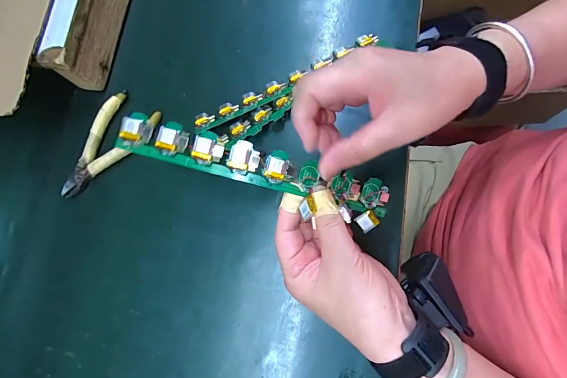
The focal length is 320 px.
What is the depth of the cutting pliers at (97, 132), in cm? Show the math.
Edges: (125, 92), (63, 197)
Real span across the line of sight ≈ 13.1 cm
Span in the image = √((125 - 63)² + (197 - 92)²) = 122 px
Depth = focal length × real span / span in the image = 320 × 13.1 / 122 = 34.4 cm
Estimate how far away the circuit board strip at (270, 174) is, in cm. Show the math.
Edges: (118, 133), (386, 214)
Real span across the line of sight ≈ 21.8 cm
Span in the image = √((386 - 118)² + (214 - 133)²) = 280 px
Depth = focal length × real span / span in the image = 320 × 21.8 / 280 = 24.9 cm
